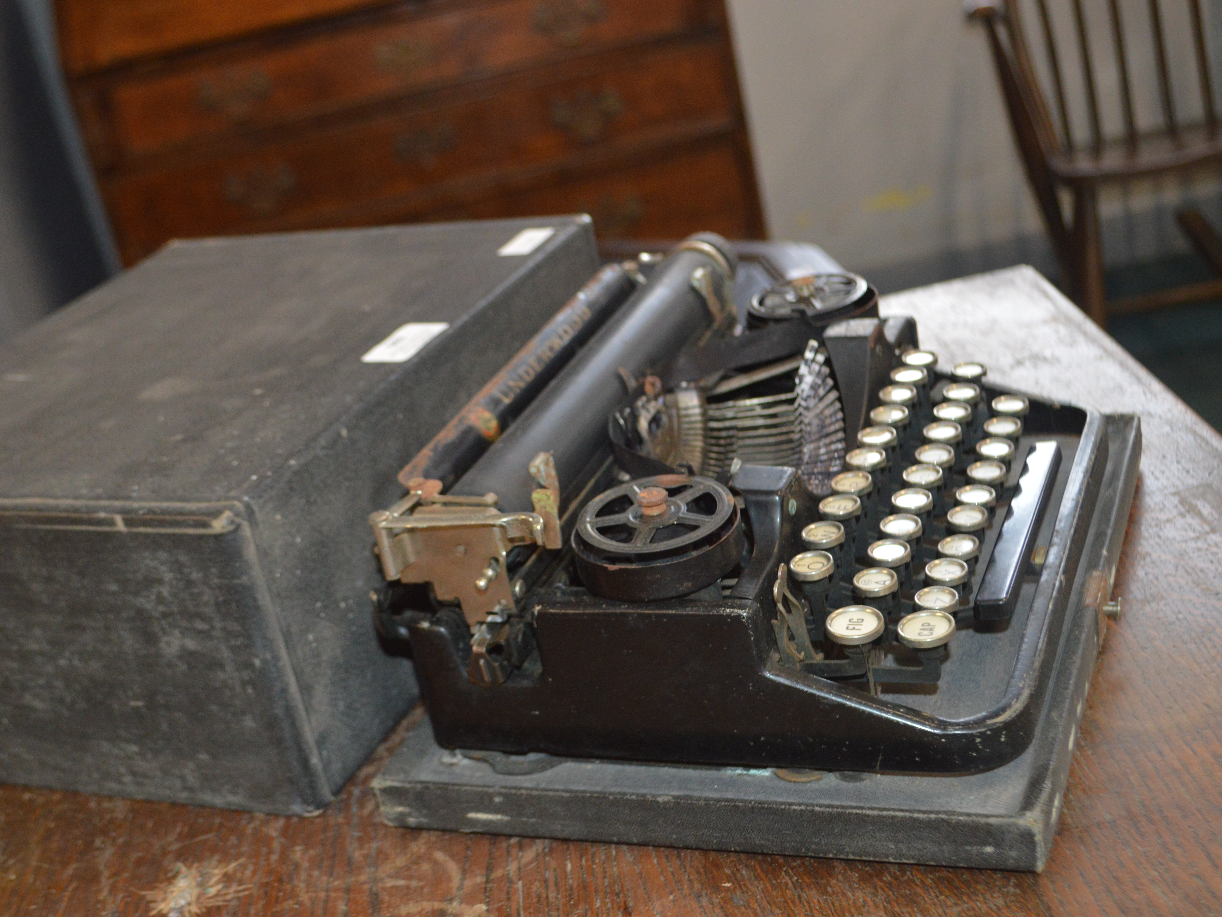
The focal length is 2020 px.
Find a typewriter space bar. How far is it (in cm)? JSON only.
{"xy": [1018, 535], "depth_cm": 80.2}
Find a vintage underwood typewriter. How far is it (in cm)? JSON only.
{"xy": [742, 576], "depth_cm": 73.8}
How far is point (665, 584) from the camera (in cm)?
71.8
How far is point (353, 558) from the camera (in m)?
0.817
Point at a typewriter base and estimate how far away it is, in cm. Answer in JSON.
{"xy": [798, 807], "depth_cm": 72.4}
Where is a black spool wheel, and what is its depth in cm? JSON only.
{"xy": [658, 538], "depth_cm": 74.3}
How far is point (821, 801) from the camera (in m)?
0.723
